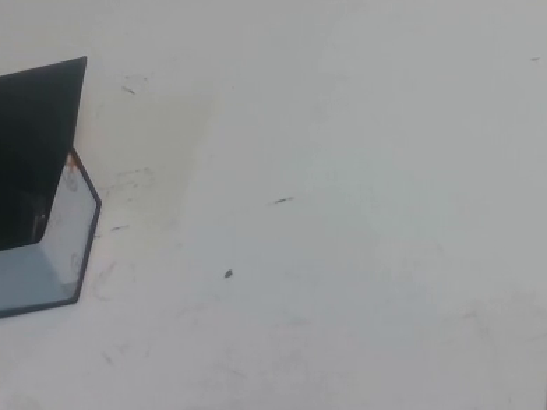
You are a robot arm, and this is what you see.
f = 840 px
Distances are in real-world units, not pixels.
- distance the spot at pixel (398,393) to the spot at pixel (274,24): 27.5cm
- viewer distance to the spot at pixel (30,32): 55.7cm
- deeper of the spot at pixel (399,364) and the spot at pixel (423,144): the spot at pixel (423,144)
- distance camera to the spot at pixel (91,367): 32.3cm
